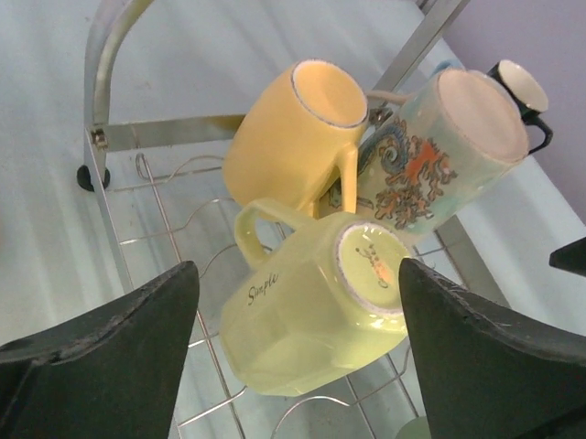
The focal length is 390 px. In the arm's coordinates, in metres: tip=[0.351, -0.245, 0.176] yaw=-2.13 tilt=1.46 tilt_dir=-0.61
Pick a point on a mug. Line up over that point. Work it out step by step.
Mug: at (311, 315)
Going straight down, the gripper lands at: (280, 284)
Offset right in the image ~ 0.011 m
Offset up in the image ~ -0.014 m
Image right, in the arm's axes = (cos(yaw), sin(yaw)) = (cos(-2.13), sin(-2.13)) = (-0.531, -0.848)
Image up, in the arm's axes = (-sin(yaw), cos(yaw)) = (0.848, -0.531)
Move = offset right * image right + offset up * image up = 0.011 * (-0.531, -0.848) + (-0.014) * (0.848, -0.531) = (-0.018, -0.002) m
Goal = tip + move = (0.351, -0.245) + (-0.018, -0.002) = (0.333, -0.247) m
Length of the move = sqrt((-0.018)**2 + (-0.002)**2) = 0.018 m
Already lined up (within 0.02 m)? 0.018 < 0.02, so yes
